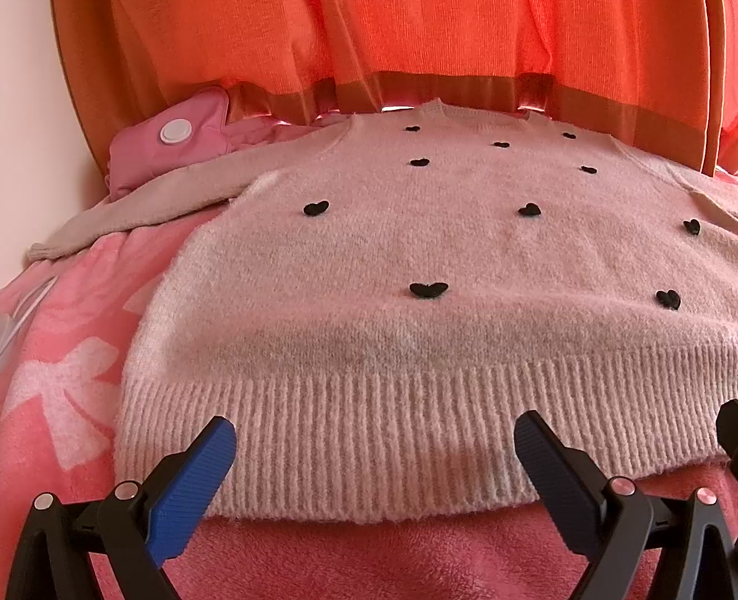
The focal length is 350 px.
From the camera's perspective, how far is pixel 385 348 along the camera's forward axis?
14.8 centimetres

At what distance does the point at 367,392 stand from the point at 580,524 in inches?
3.79

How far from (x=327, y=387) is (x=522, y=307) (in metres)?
0.096

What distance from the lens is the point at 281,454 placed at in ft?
0.403

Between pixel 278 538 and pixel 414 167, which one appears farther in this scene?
pixel 414 167

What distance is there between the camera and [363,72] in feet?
1.432

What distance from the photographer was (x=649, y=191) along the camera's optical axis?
255 mm

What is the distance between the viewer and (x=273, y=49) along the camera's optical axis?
1.253 ft

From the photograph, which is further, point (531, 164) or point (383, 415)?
point (531, 164)

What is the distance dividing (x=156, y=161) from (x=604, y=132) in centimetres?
66.6

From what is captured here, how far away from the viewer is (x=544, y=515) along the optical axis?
0.327ft

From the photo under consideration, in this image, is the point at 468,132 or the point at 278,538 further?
the point at 468,132

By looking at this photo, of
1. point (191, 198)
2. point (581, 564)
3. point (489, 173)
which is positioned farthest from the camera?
point (191, 198)

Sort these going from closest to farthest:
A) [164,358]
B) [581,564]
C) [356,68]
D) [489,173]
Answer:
[581,564]
[164,358]
[489,173]
[356,68]

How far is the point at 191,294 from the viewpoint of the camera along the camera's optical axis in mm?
200

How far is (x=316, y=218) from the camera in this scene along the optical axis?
0.256 meters

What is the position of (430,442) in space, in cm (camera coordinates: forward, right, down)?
(12.0, 2.3, 5.3)

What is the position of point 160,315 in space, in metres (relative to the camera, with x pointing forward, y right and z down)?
(0.182, -0.126, 0.008)

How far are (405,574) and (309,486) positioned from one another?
0.159 feet

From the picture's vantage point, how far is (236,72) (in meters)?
0.405

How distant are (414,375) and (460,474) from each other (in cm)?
4.6

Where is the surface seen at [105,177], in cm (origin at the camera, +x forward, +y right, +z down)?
(48.6, -49.9, -24.1)

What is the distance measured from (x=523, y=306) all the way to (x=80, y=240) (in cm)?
49.6
